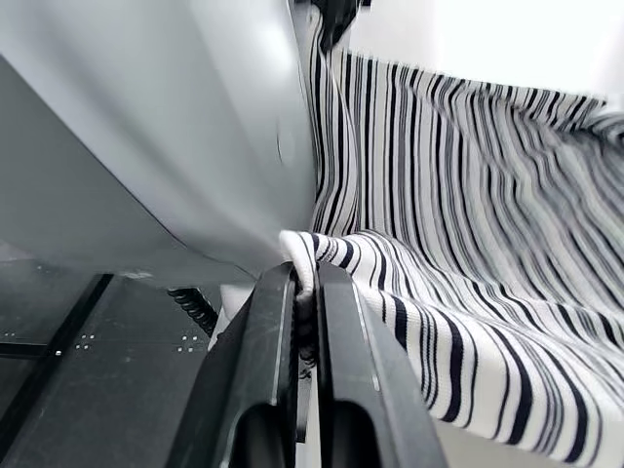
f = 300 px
Please report the distance between the lens and the spot at (530, 131). Tell me briefly.
Roughly 22.6 cm from the viewpoint.
Please compare the cloth at (468, 244) and the spot at (289, 359) and say which is nearer to the camera. Tell me briefly.
That would be the spot at (289, 359).
How far is the spot at (446, 355) from where the picture was taken? Tell me briefly.
It's 9.2 cm away.
Give me the direct distance from the spot at (446, 355) to the cloth at (468, 244). Tell me briefly.
13.3 cm
From where the camera sits, does the spot at (553, 393) lie nearer than the spot at (417, 244)? Write 1 for yes and 0 for no.
1
Would you say the spot at (396, 202) is behind the spot at (523, 389), depth-wise, from the camera's view? Write 1 for yes and 0 for no.
1
how far apart the spot at (396, 202) and the spot at (553, 393)
Tell me briefly.
About 16.1 cm, straight-line.
How much is the distance from the spot at (417, 244) to the spot at (289, 359)? Tell me briefly.
16.9 cm or so.
